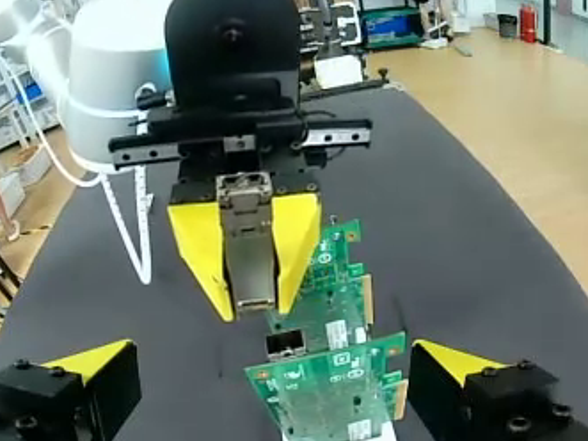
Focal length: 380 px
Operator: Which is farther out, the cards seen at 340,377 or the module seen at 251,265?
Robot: cards
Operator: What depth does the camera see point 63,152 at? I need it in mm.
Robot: 3153
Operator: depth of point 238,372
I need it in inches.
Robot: 11.8
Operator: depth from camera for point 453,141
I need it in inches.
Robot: 20.7
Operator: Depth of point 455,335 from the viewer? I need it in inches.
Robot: 11.2
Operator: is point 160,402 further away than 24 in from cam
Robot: no
